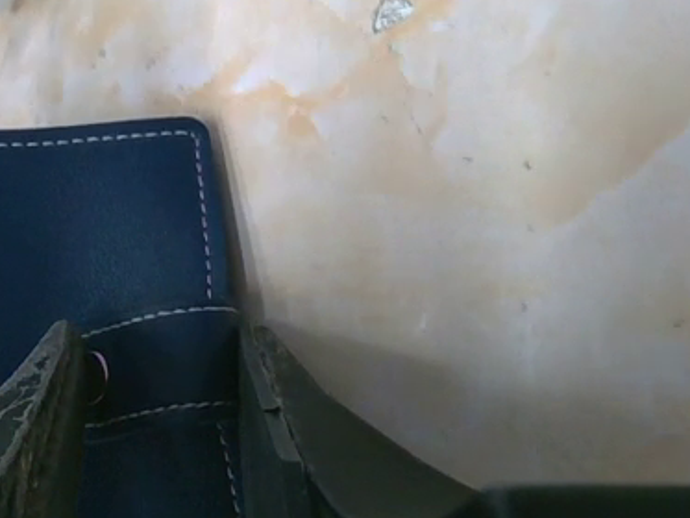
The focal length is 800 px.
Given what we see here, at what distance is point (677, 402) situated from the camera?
0.357 ft

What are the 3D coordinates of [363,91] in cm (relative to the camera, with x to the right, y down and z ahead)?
(0.3, -2.9, 14.2)

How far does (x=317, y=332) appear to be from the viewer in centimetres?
14.7

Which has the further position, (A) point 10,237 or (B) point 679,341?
(A) point 10,237

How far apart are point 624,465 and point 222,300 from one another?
0.241 feet

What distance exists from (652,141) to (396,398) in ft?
0.179

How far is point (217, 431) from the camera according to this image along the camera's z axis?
14.5cm

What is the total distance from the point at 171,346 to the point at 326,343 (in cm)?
2.8

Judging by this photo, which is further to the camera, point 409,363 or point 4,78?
point 4,78

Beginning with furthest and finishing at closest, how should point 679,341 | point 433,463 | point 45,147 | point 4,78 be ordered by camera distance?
point 4,78
point 45,147
point 433,463
point 679,341

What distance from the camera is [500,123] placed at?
12.5 centimetres

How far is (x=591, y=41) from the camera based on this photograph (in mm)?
117

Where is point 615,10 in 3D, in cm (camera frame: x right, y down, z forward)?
(3.6, -3.4, 11.5)

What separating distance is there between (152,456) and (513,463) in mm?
62

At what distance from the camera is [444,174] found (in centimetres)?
13.1

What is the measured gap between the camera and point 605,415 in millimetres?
114

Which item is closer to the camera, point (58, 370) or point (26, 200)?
point (58, 370)

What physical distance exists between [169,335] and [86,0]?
10.7cm

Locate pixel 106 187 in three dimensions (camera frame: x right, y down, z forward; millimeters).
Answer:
(-47, -14, 153)

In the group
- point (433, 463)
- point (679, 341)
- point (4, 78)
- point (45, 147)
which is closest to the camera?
point (679, 341)

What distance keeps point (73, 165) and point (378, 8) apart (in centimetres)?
6.5

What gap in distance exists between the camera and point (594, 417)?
0.378 ft

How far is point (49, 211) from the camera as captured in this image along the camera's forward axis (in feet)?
0.490
